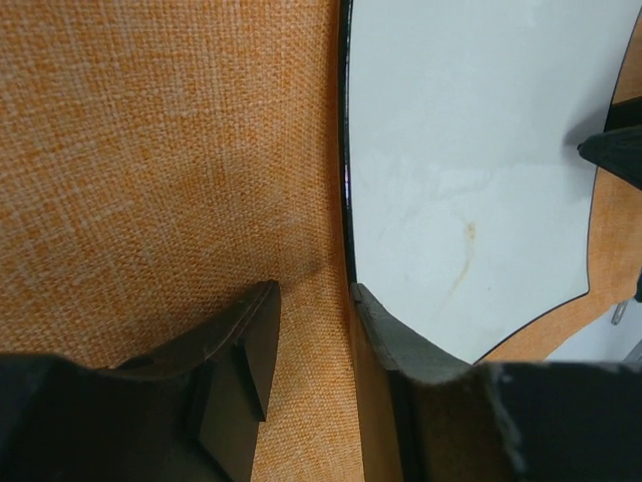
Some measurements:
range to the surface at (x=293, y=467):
0.175 meters.
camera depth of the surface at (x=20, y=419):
0.031 meters.
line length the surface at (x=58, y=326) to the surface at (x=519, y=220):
0.239 meters.
